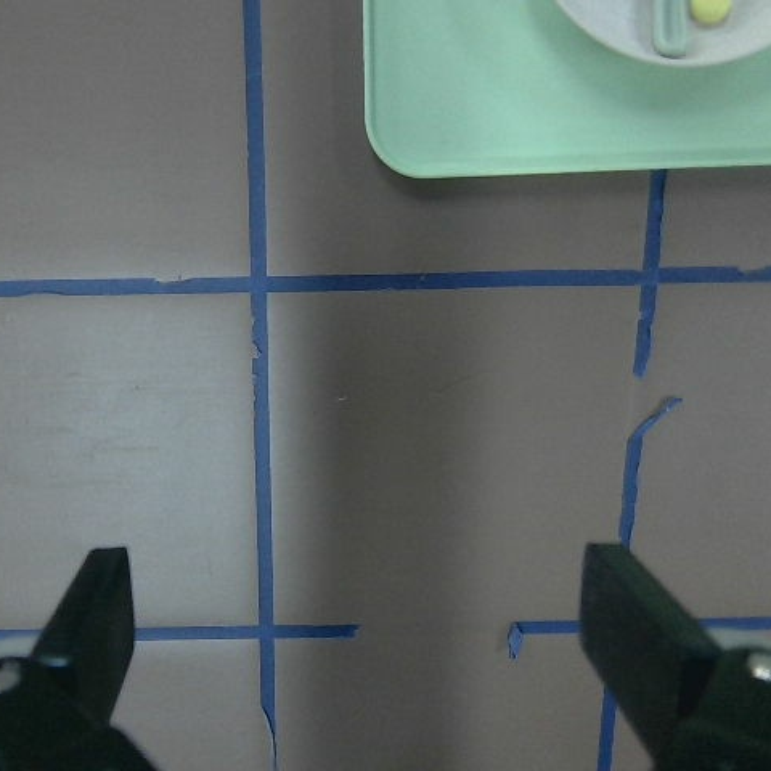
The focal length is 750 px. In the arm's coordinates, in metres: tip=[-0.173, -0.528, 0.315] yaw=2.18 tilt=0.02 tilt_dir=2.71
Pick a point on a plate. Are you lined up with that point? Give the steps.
Plate: at (757, 24)
Spot straight below the gripper: (323, 345)
Error right in the picture ≈ 0.249 m
Error up in the picture ≈ 0.180 m
Picture right, in the arm's axes = (cos(yaw), sin(yaw)) = (cos(2.18), sin(2.18)) = (-0.572, 0.820)
Picture up, in the arm's axes = (-sin(yaw), cos(yaw)) = (-0.820, -0.572)
Move = error right × picture right + error up × picture up = 0.249 × (-0.572, 0.820) + 0.180 × (-0.820, -0.572) = (-0.290, 0.101) m
Target = tip + move = (-0.173, -0.528) + (-0.290, 0.101) = (-0.463, -0.427) m
Distance to move = √((-0.290)² + 0.101²) = 0.307 m
Lined up (within 0.02 m)? 0.307 ≥ 0.02, so no
